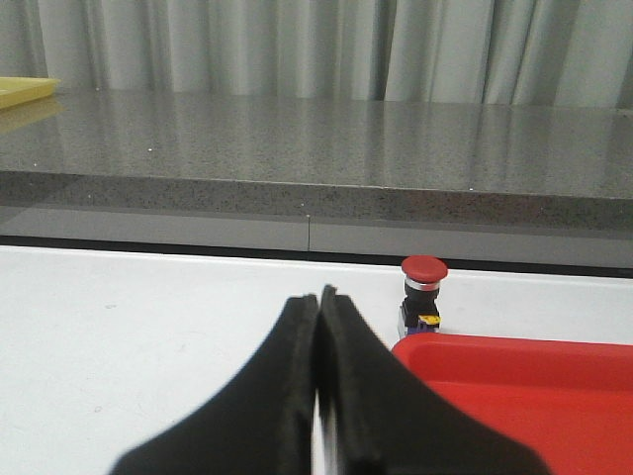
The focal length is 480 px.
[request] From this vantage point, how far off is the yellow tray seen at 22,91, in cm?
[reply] Somewhere near 94.0 cm.
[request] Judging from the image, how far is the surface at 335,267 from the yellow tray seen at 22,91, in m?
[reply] They're about 0.759 m apart.
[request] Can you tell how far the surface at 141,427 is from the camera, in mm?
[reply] Around 341 mm.
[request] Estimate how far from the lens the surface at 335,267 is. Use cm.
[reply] Its depth is about 56.5 cm.
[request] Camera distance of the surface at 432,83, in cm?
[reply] 111.0 cm, roughly.
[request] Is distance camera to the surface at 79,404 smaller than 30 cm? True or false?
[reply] false
